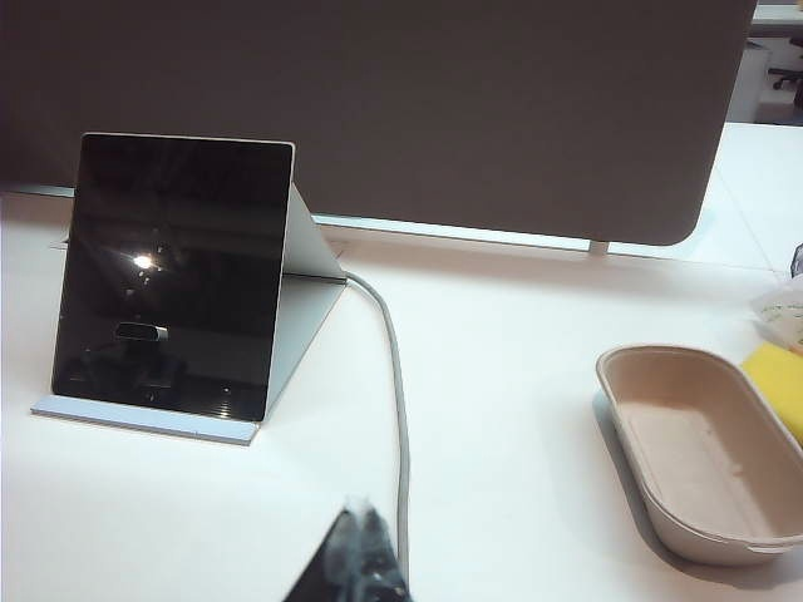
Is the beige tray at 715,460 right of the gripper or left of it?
Right
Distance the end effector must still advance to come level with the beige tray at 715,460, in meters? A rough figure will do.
Approximately 0.24 m
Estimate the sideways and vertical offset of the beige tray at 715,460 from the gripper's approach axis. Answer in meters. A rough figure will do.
Right by 0.23 m, down by 0.24 m
